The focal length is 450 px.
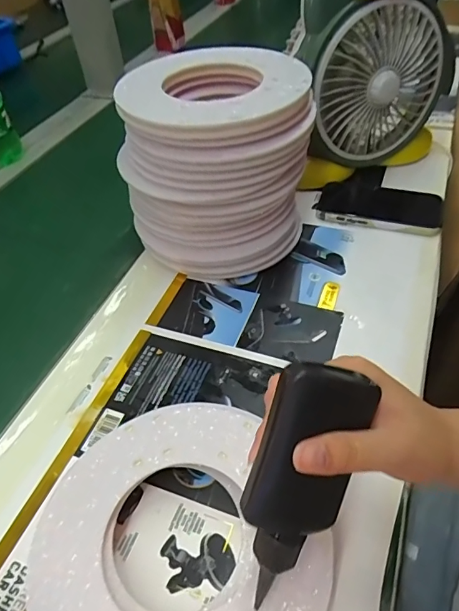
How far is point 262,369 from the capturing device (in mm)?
435

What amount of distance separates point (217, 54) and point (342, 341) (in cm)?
35.1

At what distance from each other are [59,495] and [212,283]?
10.76 inches

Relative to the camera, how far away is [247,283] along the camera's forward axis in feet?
1.693

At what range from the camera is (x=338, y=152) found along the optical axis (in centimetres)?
61.2

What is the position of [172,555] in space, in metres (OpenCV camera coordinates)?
(-0.041, 0.182, 0.330)

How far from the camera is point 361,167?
638mm

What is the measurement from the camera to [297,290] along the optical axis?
50.4 cm

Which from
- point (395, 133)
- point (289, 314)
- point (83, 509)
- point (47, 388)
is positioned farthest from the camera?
point (395, 133)

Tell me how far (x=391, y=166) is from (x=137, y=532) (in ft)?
1.890

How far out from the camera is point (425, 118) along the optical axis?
0.636m

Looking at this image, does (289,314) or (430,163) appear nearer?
(289,314)

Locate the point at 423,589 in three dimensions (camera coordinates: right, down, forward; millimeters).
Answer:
(195, 286, 456)

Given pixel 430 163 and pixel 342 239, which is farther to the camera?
pixel 430 163

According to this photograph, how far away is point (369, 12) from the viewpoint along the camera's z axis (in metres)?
0.528

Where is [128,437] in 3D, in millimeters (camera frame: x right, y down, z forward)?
(-79, 103, 354)

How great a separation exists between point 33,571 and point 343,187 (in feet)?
1.804

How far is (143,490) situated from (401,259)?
381 millimetres

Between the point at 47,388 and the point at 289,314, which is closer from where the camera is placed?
the point at 47,388

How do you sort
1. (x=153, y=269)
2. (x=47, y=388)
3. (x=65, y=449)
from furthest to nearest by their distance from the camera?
(x=153, y=269), (x=47, y=388), (x=65, y=449)

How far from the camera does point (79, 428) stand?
0.404m

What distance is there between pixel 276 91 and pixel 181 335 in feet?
0.848

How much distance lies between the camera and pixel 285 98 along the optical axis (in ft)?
1.400
